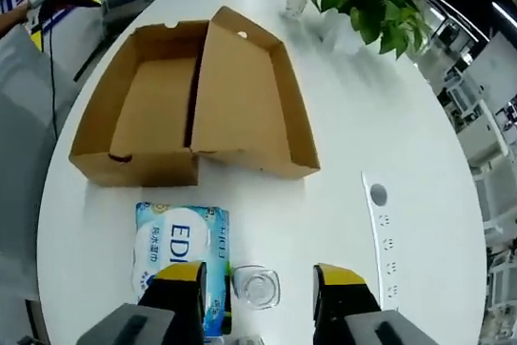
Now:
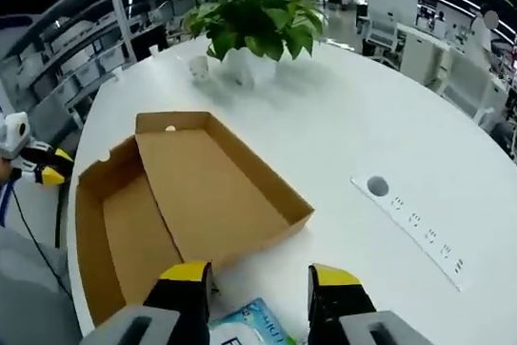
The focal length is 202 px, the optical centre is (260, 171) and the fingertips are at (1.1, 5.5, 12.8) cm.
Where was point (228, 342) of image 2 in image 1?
[180, 227]
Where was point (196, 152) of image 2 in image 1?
[253, 67]
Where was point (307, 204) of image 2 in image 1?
[318, 159]
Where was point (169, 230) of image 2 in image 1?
[193, 116]
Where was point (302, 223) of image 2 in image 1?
[303, 173]
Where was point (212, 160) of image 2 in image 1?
[263, 79]
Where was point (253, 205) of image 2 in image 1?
[274, 133]
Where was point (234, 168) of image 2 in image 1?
[277, 97]
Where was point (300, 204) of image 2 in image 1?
[313, 156]
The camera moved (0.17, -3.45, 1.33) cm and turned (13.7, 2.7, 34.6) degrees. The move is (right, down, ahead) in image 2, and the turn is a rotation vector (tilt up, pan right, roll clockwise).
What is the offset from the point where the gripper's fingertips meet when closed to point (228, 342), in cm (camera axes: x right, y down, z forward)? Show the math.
Match in image 1: (180, 227)
Lens distortion: too large to triangulate
Depth by eye ≈ 13.6 cm
Right of the camera ≈ -2.9 cm
Down from the camera ≈ 15.9 cm
From the fingertips = (right, down, depth) - fingertips = (-2.9, 15.9, 13.6) - (1.1, 5.5, 12.8) = (-4.0, 10.4, 0.8) cm
Would closing now pinch that exact spot? no
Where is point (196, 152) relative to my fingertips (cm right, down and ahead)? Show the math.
Match in image 1: (253, 67)
Lens distortion: too large to triangulate
Depth by eye ≈ 33.0 cm
Right of the camera ≈ -10.9 cm
Down from the camera ≈ -3.2 cm
From the fingertips = (right, down, depth) - fingertips = (-10.9, -3.2, 33.0) - (1.1, 5.5, 12.8) = (-12.0, -8.7, 20.2) cm
Would closing now pinch that exact spot? no
